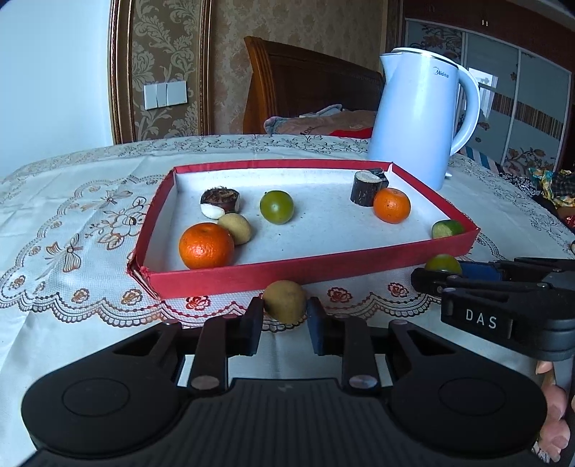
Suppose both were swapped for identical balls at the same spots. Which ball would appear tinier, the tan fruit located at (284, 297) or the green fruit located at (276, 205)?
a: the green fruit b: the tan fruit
a
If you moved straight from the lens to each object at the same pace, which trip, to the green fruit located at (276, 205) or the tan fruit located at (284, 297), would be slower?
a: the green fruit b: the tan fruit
a
